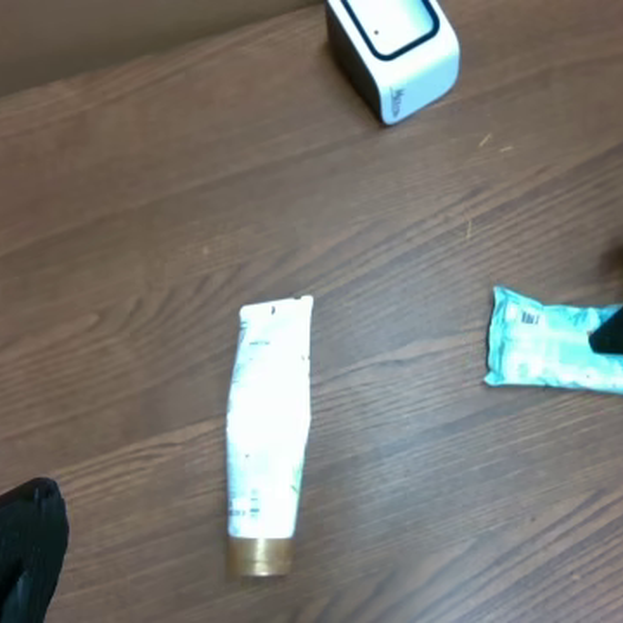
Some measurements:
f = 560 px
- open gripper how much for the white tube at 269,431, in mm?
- Close to 65mm.
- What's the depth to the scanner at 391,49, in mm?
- Roughly 497mm from the viewpoint.
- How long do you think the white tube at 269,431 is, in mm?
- I'd put the white tube at 269,431 at 216mm.
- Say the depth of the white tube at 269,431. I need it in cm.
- About 43.8cm from the camera.
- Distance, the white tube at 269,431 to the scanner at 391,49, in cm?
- My estimate is 34.7cm.
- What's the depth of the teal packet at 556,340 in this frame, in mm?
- Its depth is about 482mm.
